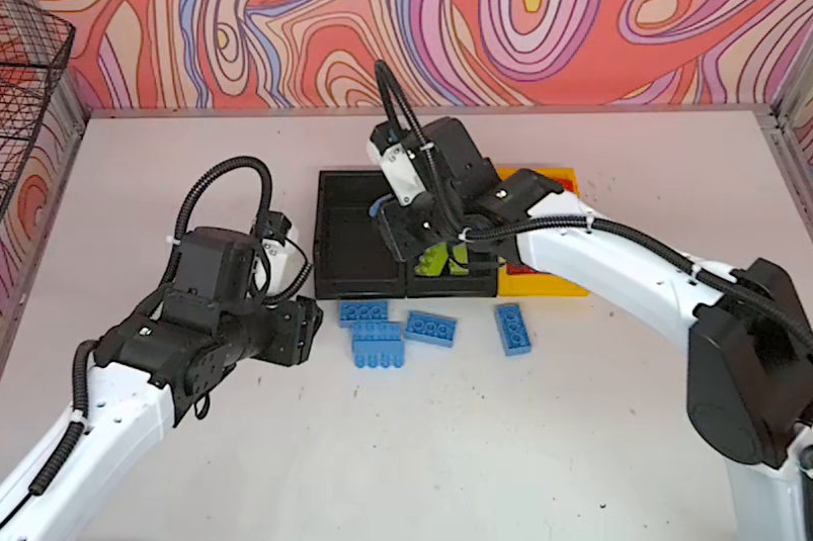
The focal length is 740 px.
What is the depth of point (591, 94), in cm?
128.3
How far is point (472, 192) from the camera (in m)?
0.718
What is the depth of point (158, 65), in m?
1.209
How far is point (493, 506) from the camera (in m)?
0.838
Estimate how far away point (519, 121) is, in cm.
128.1
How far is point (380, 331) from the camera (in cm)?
96.3
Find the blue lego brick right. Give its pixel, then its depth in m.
(515, 339), 0.956 m
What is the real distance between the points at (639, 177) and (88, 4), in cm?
88.5
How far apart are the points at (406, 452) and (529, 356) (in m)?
0.199
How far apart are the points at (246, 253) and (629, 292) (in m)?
0.324
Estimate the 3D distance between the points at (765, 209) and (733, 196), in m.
0.056
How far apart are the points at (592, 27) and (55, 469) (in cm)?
96.9
